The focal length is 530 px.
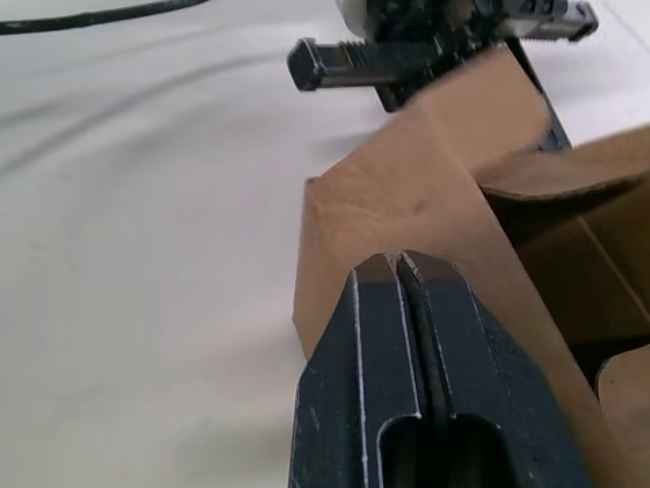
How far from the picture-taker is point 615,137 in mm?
101

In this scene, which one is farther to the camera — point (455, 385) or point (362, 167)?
point (362, 167)

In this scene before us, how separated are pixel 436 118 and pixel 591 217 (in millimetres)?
40

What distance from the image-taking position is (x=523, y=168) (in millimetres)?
100

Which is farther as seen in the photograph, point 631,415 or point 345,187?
point 345,187

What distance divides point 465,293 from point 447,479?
2.6 cm

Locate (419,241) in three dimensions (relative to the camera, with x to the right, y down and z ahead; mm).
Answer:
(19, 0, 109)

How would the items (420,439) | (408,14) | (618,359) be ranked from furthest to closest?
(408,14) → (618,359) → (420,439)

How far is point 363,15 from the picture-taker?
6.82 inches

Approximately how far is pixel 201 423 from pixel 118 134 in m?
0.113

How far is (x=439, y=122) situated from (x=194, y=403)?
101 mm

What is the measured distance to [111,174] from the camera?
193mm

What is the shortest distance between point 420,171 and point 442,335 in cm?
5.3

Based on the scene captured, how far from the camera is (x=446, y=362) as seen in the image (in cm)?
6.5

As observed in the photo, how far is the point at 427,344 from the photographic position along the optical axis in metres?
0.068

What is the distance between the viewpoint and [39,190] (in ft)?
0.614

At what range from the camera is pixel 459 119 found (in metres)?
0.108

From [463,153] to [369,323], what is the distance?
0.176ft

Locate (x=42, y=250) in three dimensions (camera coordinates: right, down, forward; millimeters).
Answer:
(-91, 2, 176)

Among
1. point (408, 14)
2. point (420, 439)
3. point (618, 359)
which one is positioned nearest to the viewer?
point (420, 439)

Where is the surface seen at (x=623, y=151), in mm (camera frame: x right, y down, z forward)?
(57, -18, 99)

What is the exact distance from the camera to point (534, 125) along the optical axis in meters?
0.098
